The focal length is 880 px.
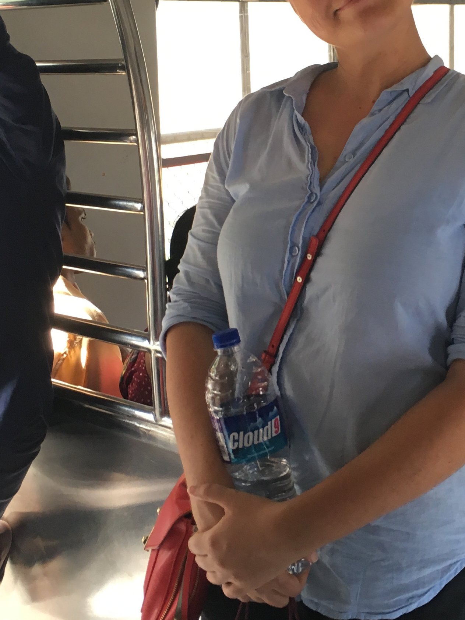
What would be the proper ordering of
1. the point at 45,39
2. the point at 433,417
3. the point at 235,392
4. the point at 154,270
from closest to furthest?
the point at 433,417, the point at 235,392, the point at 154,270, the point at 45,39

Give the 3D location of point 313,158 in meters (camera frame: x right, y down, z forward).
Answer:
(0.11, -0.21, 1.18)

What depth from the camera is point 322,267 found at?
3.58 ft

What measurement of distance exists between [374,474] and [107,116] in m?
2.47

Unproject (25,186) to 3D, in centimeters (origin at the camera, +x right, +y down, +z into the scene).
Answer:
(-41, -25, 177)

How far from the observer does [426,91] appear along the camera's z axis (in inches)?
44.1

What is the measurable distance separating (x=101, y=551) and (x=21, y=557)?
0.90ft

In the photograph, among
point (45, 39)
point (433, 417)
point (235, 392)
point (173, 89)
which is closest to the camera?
point (433, 417)

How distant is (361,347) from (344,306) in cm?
5

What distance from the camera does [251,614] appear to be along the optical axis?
1231mm

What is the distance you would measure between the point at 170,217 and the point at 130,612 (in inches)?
87.3

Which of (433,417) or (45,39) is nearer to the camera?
(433,417)

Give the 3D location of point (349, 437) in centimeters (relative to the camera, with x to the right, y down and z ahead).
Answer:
(15, 16, 110)

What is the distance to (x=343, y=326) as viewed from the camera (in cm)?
107

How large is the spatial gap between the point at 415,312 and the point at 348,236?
0.12 metres

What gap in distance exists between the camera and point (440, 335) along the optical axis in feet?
3.51

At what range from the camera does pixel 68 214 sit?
237cm

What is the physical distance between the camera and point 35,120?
1.65m

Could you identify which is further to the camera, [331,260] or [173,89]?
[173,89]

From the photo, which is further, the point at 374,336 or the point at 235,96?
the point at 235,96

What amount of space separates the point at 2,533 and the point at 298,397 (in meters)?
1.33

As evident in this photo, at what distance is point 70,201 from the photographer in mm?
2006

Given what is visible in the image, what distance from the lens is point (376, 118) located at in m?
1.12
